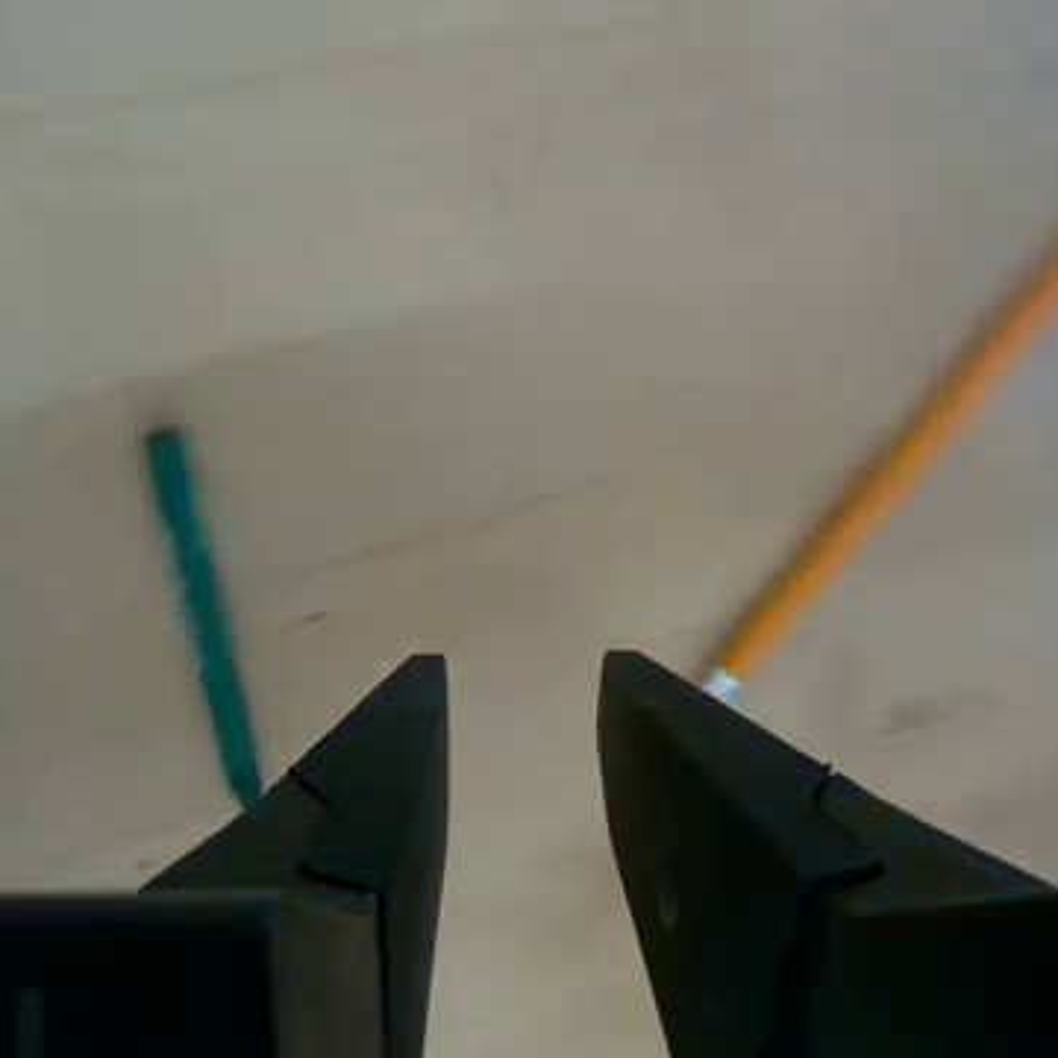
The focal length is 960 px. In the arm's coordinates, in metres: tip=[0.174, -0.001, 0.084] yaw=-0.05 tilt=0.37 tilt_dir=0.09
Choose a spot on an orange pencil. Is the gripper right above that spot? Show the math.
Orange pencil: pixel (886, 480)
Going straight down, the gripper lands at: (310, 504)
Error right in the image ≈ 0.149 m
Error up in the image ≈ -0.007 m (as if seen from straight overhead; perspective puts the point's pixel above the landing spot)
Image right, in the arm's axes = (cos(yaw), sin(yaw)) = (cos(-0.05), sin(-0.05)) = (0.999, -0.050)
Image up, in the arm's axes = (-sin(yaw), cos(yaw)) = (0.050, 0.999)
Move = error right × image right + error up × image up = 0.149 × (0.999, -0.050) + (-0.007) × (0.050, 0.999) = (0.149, -0.014) m
New position = tip + move = (0.174, -0.001) + (0.149, -0.014) = (0.323, -0.015) m
Length of the move = √(0.149² + (-0.014)²) = 0.150 m
Lined up (within 0.02 m)? 0.150 ≥ 0.02, so no
